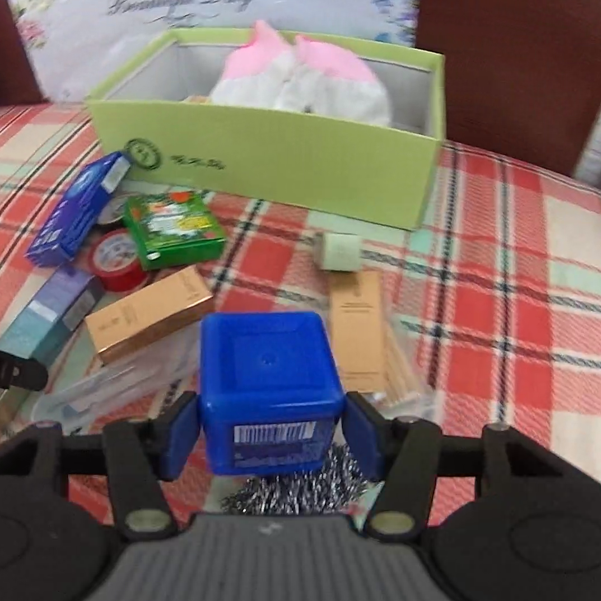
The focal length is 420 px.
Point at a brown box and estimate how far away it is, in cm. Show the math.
Location: (139, 319)
Edge pixels: (93, 342), (206, 286)
Span in pixels = √((206 - 93)² + (342 - 286)²) = 126 px
True span ≈ 8.0 cm
Distance = focal length · true span / span in pixels = 420 · 8.0 / 126 = 26.7 cm
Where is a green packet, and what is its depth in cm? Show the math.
Location: (173, 228)
Edge pixels: (131, 234), (218, 222)
Span in pixels = √((218 - 131)² + (234 - 222)²) = 88 px
True span ≈ 6.4 cm
Distance = focal length · true span / span in pixels = 420 · 6.4 / 88 = 30.5 cm
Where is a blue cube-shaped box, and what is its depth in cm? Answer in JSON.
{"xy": [269, 382], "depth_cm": 12.4}
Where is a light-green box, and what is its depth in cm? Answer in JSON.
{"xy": [369, 173], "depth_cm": 27.3}
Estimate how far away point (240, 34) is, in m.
0.356
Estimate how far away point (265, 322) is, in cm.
14.3
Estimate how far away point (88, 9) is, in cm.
36.1
